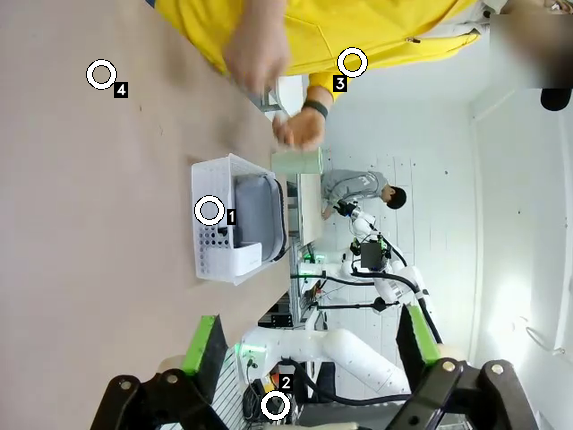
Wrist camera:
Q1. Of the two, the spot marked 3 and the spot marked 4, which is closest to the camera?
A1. spot marked 4

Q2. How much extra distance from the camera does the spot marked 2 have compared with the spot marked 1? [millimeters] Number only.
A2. 688

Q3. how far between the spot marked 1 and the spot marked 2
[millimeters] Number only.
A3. 1022

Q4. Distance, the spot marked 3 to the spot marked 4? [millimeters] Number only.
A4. 501

